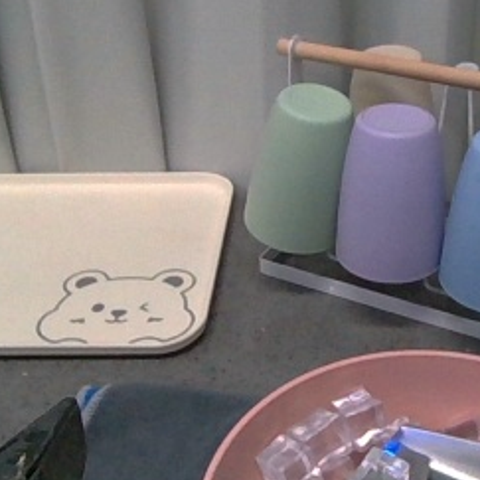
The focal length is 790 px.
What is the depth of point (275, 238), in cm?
58.3
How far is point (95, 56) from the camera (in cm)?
69.6
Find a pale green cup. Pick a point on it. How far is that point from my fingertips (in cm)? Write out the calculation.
Where the fingertips would meet: pixel (388, 419), depth ≈ 10.0 cm
Pale green cup: pixel (293, 192), depth ≈ 55.9 cm
Forward = object depth - fingertip depth = 55.9 - 10.0 = 45.9 cm
Right of the fingertips ≈ -3.2 cm
Down from the fingertips ≈ -5.8 cm
Total distance = sqrt(forward^2 + right^2 + down^2) = sqrt(45.9^2 + (-3.2)^2 + (-5.8)^2) = 46.4 cm
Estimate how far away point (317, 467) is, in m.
0.375
